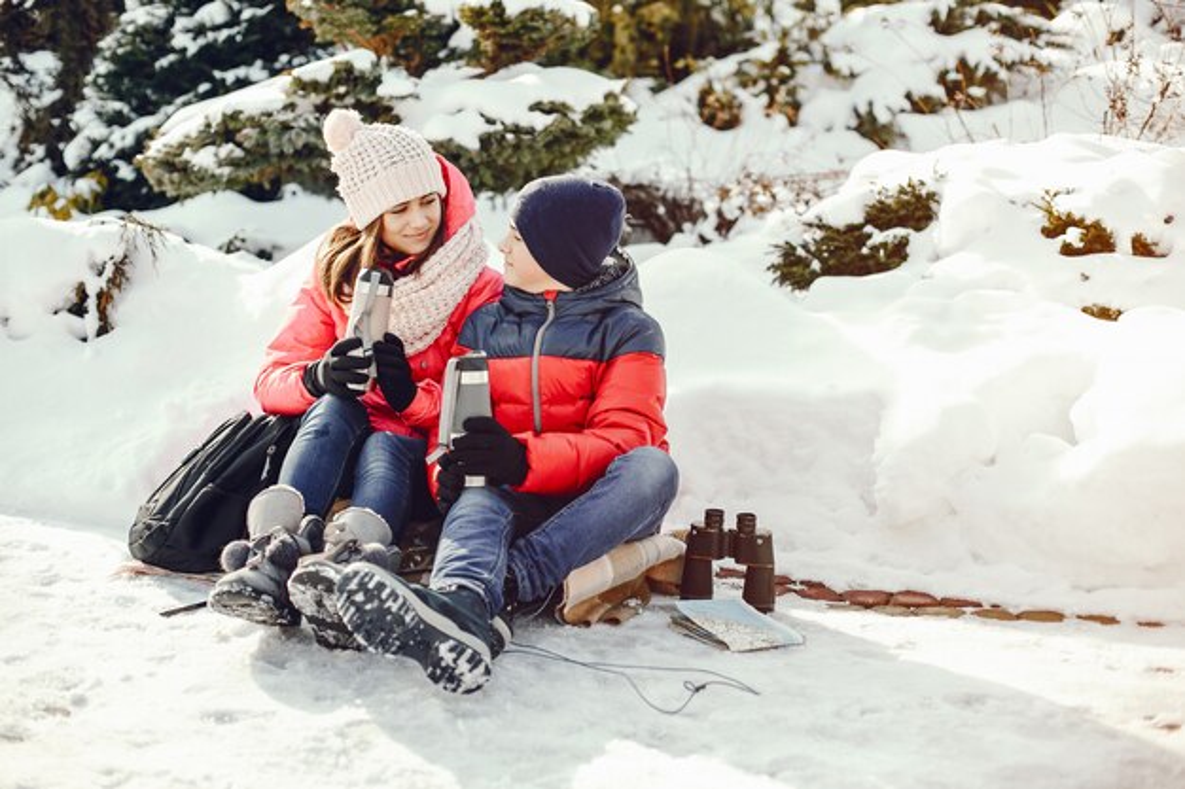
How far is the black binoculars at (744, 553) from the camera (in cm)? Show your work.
Edge pixels: (752, 513), (752, 606)
Actual size ≈ 26.9 cm
Size in the image = 606 - 513 = 93 px
Focal length ≈ 1110 px
Depth = focal length * actual size / size in the image = 1110 * 26.9 / 93 = 321.1 cm
